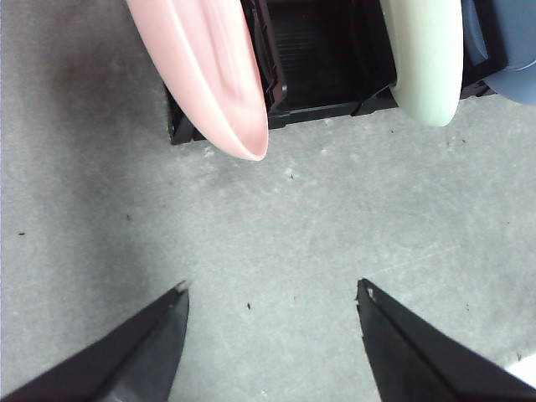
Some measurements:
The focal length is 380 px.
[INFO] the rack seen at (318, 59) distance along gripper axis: 292mm.
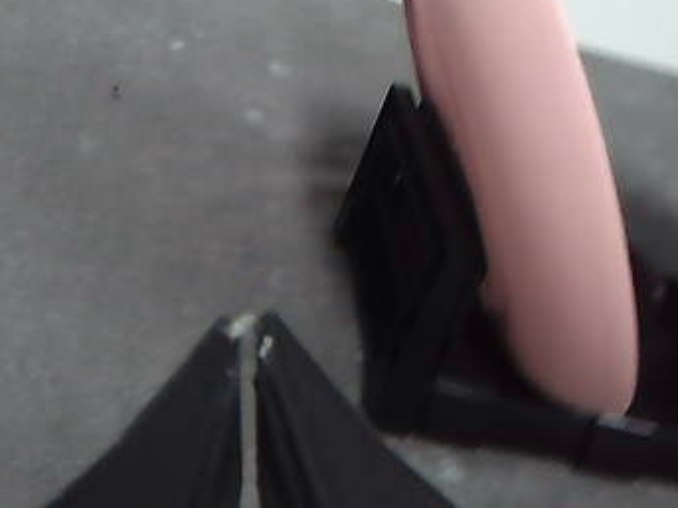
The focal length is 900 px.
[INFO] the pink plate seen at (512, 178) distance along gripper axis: 117mm.
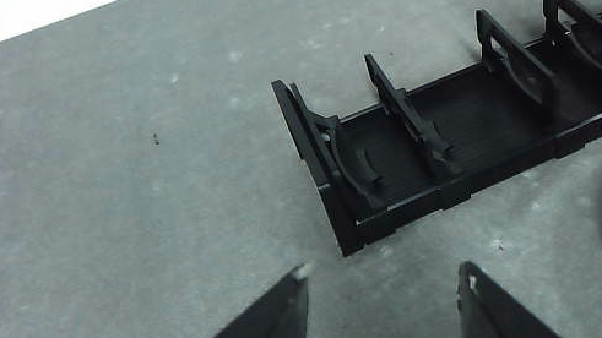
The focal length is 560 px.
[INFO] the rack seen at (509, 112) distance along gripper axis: 334mm.
